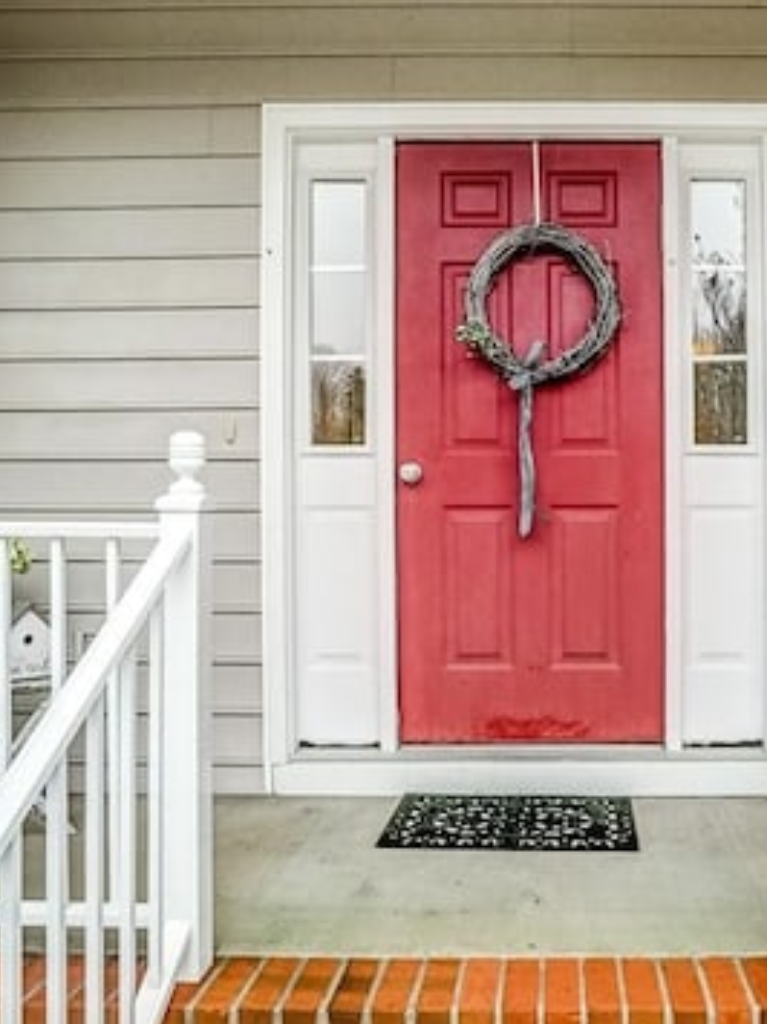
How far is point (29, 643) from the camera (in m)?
2.646
